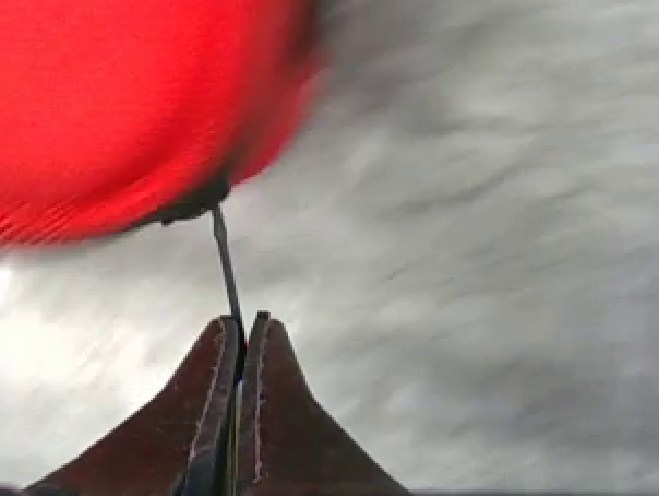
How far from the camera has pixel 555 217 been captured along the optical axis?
21.9cm

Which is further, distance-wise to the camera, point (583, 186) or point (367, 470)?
point (583, 186)

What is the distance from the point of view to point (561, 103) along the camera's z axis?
217mm

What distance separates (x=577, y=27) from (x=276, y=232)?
9.1cm

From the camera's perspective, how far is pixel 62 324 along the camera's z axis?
223 millimetres

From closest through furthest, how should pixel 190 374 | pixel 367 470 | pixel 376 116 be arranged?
pixel 367 470
pixel 190 374
pixel 376 116

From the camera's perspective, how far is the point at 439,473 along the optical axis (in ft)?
0.744

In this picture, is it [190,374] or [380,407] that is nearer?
[190,374]

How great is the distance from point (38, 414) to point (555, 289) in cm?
13.9

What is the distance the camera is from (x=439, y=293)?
222 mm

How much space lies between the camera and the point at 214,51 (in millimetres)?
117

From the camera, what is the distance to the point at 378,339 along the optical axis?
22.3 cm

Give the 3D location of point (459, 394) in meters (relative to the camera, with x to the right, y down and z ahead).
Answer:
(0.033, 0.038, 0.224)

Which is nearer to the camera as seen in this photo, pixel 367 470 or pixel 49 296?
pixel 367 470

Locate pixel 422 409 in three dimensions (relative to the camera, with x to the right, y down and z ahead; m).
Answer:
(0.024, 0.042, 0.225)

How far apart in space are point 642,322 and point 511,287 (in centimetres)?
3.4

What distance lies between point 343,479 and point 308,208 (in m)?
0.143

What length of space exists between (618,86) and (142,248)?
0.416ft

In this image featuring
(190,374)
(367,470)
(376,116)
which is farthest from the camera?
(376,116)

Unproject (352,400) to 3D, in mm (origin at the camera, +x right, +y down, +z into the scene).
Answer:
(6, 40, 225)

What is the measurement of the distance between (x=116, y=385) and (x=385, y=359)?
0.233ft

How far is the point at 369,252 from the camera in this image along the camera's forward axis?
22.1 centimetres

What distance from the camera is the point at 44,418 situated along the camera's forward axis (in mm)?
226
